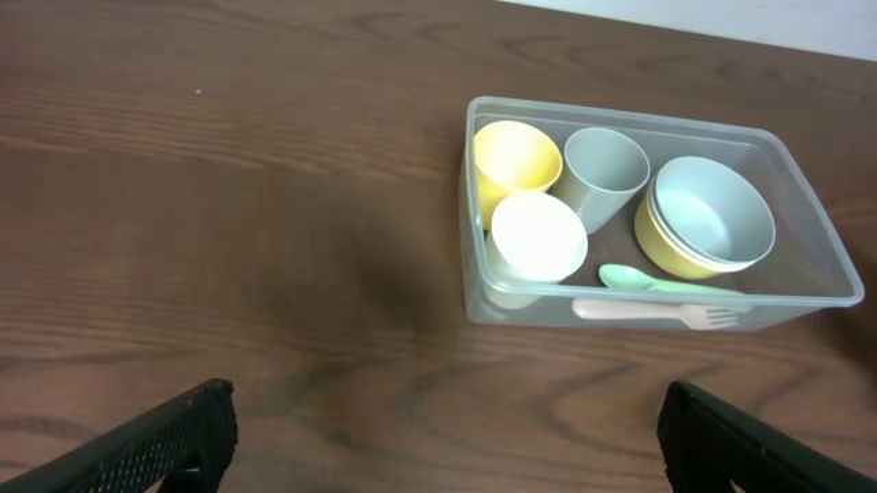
**Question:** If the gripper were to line up with the yellow bowl at pixel (672, 259), would it shift left or right?
**Answer:** Right, no doubt.

**Question:** Should the end effector go left or right so it's aligned with the yellow cup at pixel (518, 159)?
**Answer:** Hmm, right.

**Question:** How far is it, along the gripper's heading, from the fingertips to the yellow bowl at pixel (672, 259) in cm?
**Answer:** Roughly 29.7 centimetres ahead of the tips.

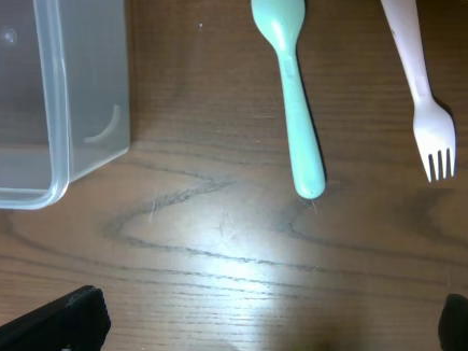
**Question:** If the gripper were to line up with the pale fork at pixel (435, 127), would it shift left or right?
**Answer:** Right, no doubt.

**Question:** How far is it, along the gripper's heading, from the fingertips to the spoon at pixel (279, 19) in cm?
**Answer:** Roughly 17.6 centimetres ahead of the tips.

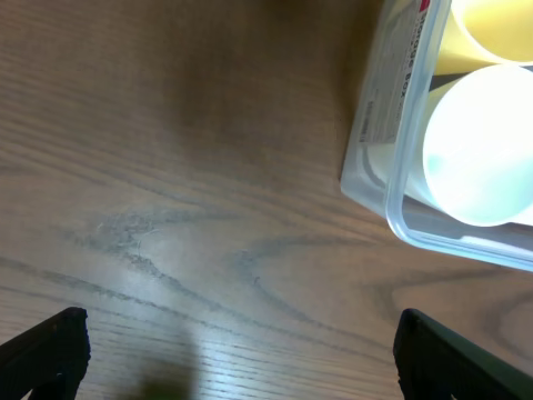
**Question:** If the gripper were to line up with the yellow cup at pixel (521, 32), would it shift left or right?
**Answer:** Right, no doubt.

**Question:** How far is it, along the gripper's heading, from the fingertips to the yellow cup at pixel (521, 32) in cm?
**Answer:** Roughly 14.1 centimetres ahead of the tips.

